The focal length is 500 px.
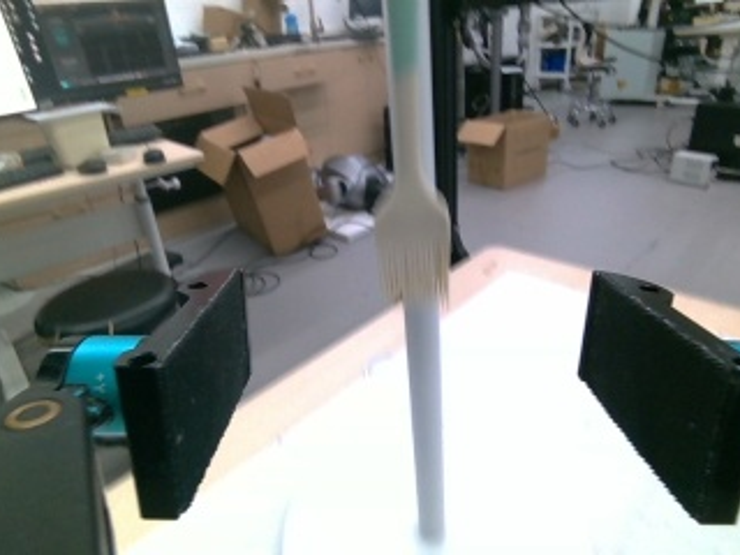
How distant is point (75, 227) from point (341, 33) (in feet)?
7.71

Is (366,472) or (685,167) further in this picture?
(685,167)

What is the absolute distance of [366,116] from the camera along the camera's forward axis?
3.24 m

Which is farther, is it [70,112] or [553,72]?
[553,72]

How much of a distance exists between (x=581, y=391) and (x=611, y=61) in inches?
206.44

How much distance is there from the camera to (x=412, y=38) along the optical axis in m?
0.17

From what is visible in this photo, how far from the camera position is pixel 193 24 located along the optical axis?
112.39 inches

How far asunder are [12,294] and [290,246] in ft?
3.83

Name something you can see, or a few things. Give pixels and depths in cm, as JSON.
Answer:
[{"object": "pole", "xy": [428, 452], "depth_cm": 31.1}]

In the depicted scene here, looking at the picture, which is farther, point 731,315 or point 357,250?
point 357,250

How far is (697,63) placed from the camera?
15.125 ft

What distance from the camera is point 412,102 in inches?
6.52

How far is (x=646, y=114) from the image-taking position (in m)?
4.60

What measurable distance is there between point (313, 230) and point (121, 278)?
121.5 centimetres

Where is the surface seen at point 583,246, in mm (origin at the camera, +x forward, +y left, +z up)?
(2273, -968, 142)

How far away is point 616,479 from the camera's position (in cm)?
38.8

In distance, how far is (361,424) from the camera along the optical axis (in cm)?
45.6

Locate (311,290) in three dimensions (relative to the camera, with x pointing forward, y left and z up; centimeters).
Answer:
(200.0, 23.5, -5.0)
